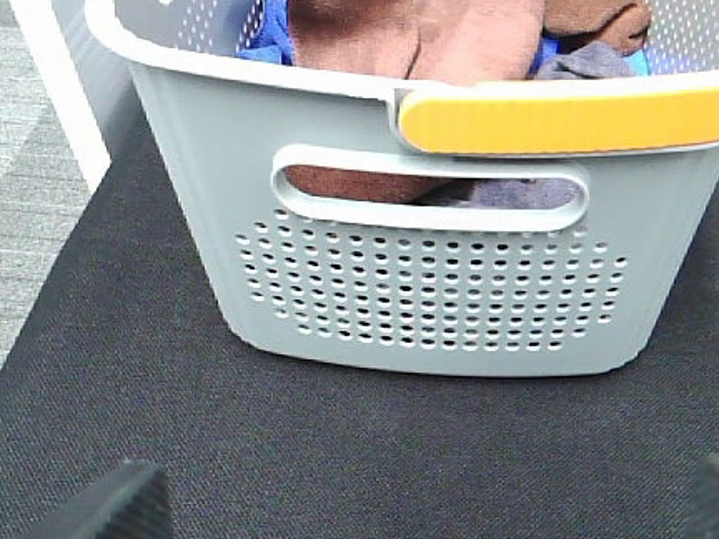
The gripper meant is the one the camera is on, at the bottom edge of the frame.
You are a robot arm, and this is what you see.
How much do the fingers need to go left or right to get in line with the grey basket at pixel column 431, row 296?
right: 5 mm
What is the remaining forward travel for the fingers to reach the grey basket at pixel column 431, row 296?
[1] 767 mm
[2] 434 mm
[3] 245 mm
3
